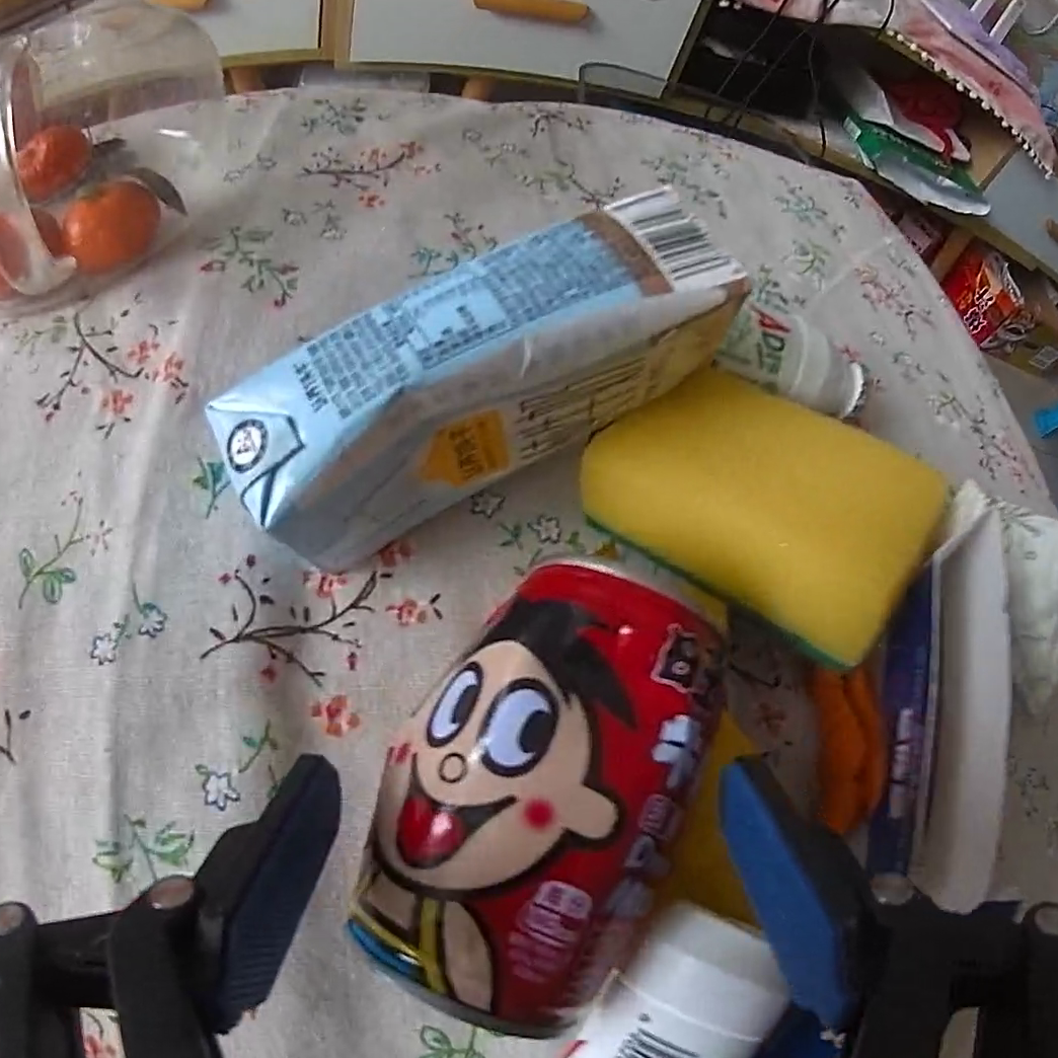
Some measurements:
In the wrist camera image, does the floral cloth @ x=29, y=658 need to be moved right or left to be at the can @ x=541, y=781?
right
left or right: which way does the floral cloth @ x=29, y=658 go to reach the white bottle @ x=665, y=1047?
right
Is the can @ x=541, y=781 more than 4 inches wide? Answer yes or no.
no
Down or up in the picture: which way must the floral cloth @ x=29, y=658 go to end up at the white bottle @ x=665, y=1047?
down
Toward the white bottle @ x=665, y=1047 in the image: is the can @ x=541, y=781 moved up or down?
down
